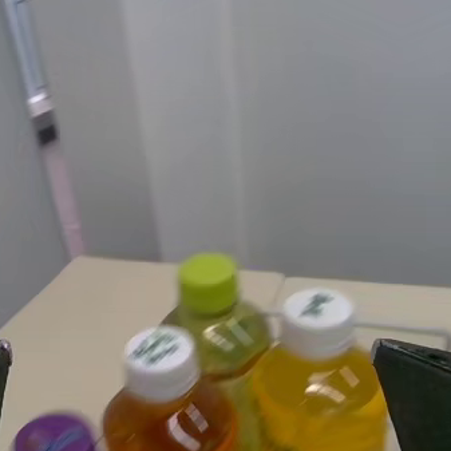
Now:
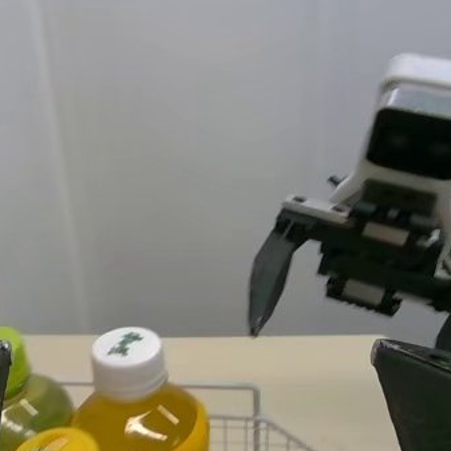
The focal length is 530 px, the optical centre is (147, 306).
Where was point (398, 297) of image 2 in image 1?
out of view
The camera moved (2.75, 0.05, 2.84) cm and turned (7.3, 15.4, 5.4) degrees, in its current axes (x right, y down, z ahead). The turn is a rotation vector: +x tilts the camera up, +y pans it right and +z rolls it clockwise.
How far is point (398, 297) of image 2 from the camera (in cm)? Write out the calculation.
In image 1: out of view, so can't triangulate
Depth by eye ≈ 26.5 cm
